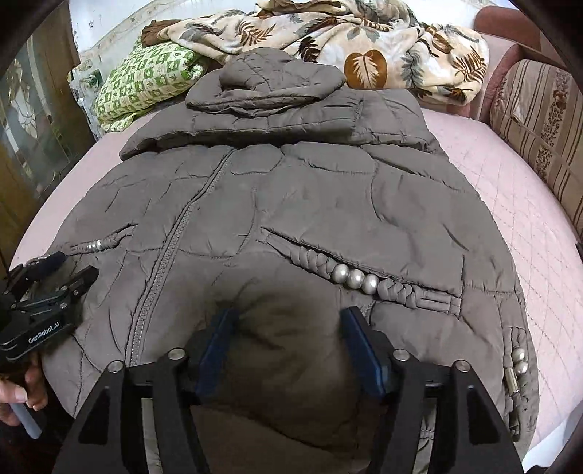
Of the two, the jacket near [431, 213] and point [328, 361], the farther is the jacket near [431, 213].
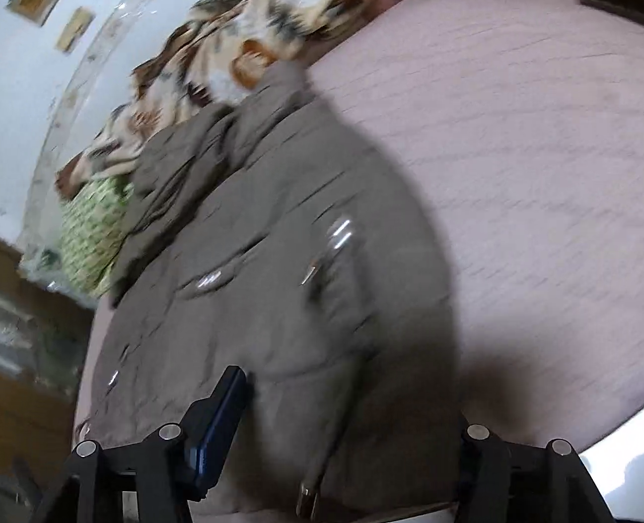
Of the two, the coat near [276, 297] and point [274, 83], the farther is point [274, 83].
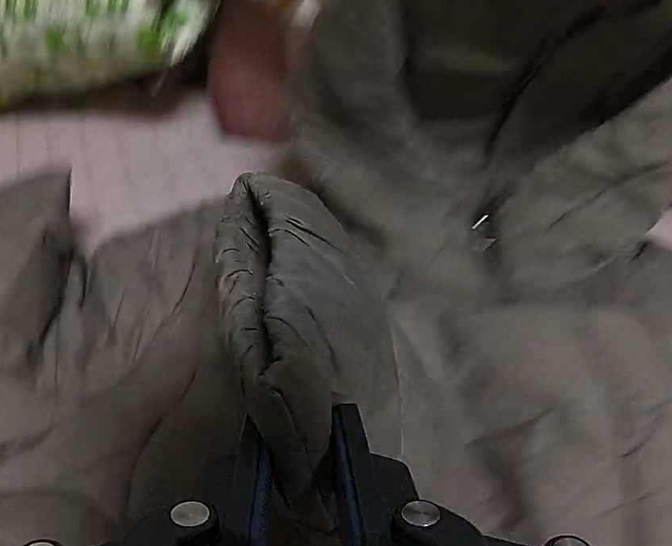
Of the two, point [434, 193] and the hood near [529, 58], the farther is point [434, 193].
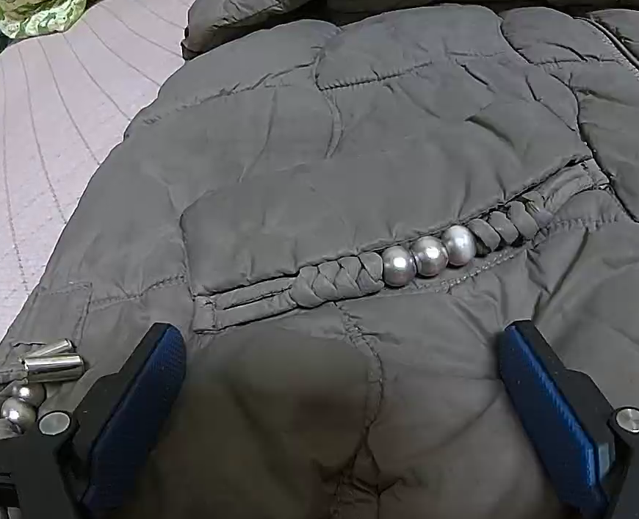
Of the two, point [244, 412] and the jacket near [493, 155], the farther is the jacket near [493, 155].
